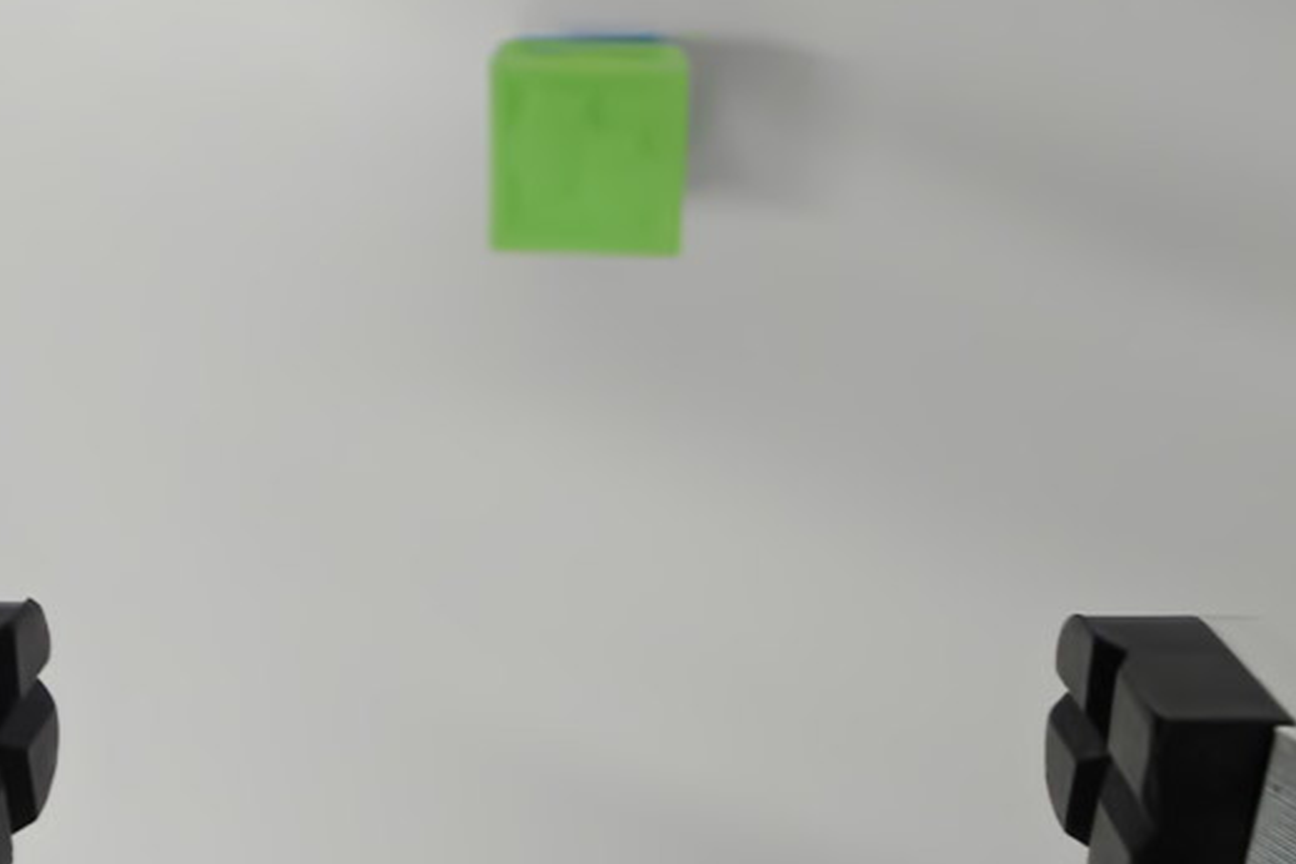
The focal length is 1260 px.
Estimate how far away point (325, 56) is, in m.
0.45
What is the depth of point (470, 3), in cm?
44.2
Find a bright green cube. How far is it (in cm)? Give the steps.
Location: (590, 111)
Opposite edges: (493, 147), (685, 147)
Span in pixels = 685 − 493 = 192 px
True span ≈ 5.3 cm
Distance = focal length × true span / span in pixels = 1260 × 5.3 / 192 = 34.8 cm
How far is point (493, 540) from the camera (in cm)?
49.9
